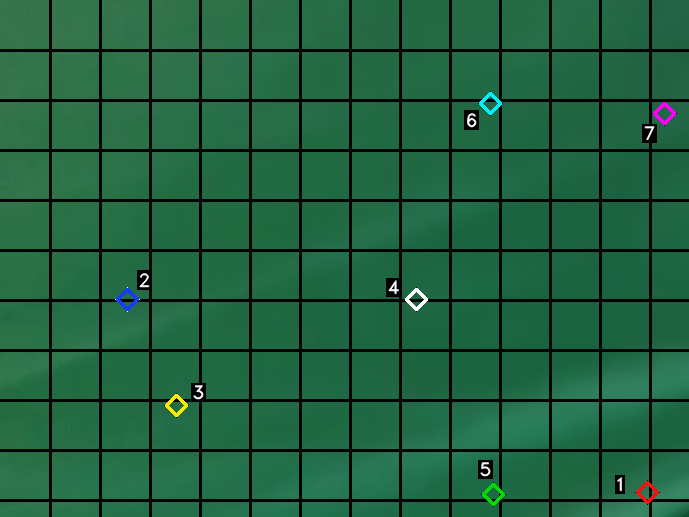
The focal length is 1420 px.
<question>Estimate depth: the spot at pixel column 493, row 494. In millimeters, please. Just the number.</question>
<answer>600</answer>
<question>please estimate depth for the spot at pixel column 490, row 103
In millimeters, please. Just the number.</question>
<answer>535</answer>
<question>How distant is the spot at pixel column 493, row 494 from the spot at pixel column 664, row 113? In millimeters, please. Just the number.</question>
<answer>175</answer>
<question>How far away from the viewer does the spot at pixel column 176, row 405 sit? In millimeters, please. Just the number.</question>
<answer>510</answer>
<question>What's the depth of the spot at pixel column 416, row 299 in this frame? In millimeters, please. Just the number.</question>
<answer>549</answer>
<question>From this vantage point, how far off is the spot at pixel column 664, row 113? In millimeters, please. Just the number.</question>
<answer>582</answer>
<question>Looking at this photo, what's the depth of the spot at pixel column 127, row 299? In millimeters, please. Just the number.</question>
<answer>487</answer>
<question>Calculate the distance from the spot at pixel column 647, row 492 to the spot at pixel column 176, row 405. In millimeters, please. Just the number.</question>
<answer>248</answer>
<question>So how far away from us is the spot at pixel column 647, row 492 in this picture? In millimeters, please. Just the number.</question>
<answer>647</answer>
